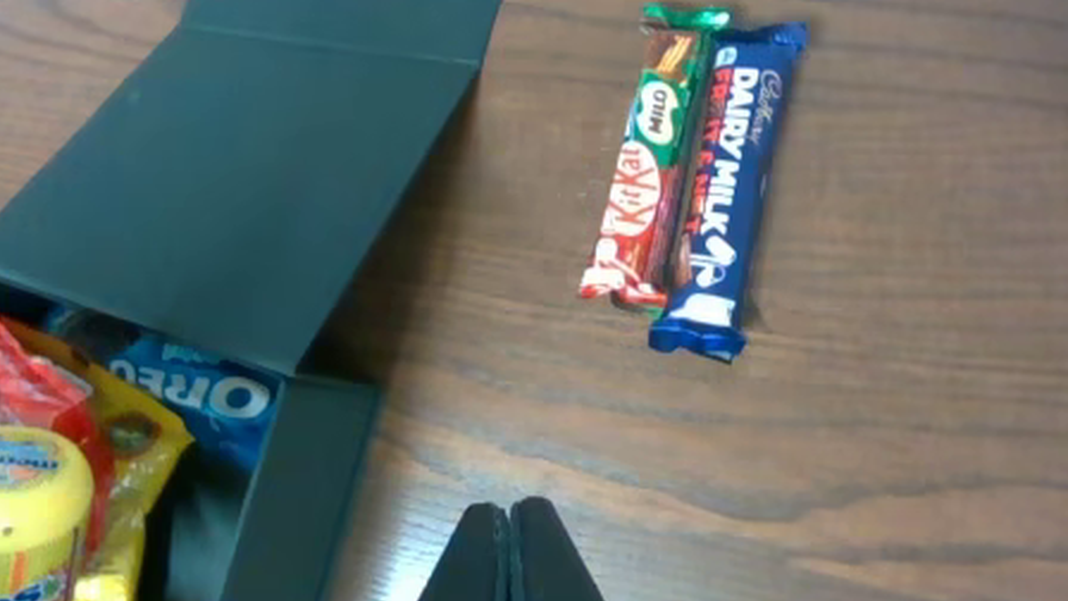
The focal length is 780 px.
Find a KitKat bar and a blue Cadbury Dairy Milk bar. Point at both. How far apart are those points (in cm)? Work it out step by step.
KitKat bar: at (625, 275), depth ≈ 32.4 cm
Blue Cadbury Dairy Milk bar: at (756, 53), depth ≈ 32.5 cm
Difference in the image plane ≈ 10.9 cm
Depth difference = 32.5 − 32.4 = 0.1 cm
Total distance = √(difference in the image plane² + depth difference²) = √(10.9² + 0.1²) = 10.9 cm
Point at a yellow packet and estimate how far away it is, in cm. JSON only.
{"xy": [141, 425], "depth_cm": 36.6}
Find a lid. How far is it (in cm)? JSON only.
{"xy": [196, 222], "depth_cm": 35.2}
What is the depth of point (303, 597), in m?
0.345
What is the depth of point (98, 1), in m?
0.487
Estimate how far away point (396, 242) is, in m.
0.384
